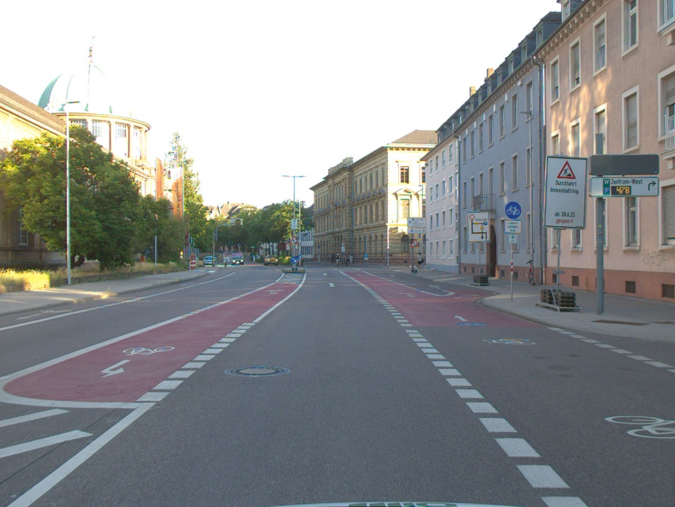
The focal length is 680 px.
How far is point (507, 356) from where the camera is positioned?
33.9ft

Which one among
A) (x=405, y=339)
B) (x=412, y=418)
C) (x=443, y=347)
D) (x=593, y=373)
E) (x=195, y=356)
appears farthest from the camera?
(x=405, y=339)

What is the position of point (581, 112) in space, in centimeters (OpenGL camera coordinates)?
(1056, 581, -2908)

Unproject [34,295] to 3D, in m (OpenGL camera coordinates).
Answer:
(-11.94, -1.56, -27.46)

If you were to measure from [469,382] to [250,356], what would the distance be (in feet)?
11.7

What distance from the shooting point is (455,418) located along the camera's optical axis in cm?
640

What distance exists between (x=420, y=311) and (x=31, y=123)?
34.3m

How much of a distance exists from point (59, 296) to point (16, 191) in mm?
13824

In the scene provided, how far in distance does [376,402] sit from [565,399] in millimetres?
2023

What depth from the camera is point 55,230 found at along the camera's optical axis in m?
37.6

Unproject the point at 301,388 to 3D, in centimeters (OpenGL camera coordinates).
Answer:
(-42, -149, -797)

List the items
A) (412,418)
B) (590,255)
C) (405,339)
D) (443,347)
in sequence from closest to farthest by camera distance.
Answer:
1. (412,418)
2. (443,347)
3. (405,339)
4. (590,255)

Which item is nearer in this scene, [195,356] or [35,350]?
[195,356]

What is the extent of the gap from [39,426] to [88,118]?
77425mm

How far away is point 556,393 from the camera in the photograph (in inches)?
294

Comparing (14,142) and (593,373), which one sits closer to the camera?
(593,373)

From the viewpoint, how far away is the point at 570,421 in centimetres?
627

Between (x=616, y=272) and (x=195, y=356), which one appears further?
(x=616, y=272)

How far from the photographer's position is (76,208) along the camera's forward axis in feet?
121

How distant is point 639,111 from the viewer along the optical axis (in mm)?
23483

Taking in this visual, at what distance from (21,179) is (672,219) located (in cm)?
3305

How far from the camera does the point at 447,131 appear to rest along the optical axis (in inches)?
2582

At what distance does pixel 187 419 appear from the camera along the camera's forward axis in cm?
642
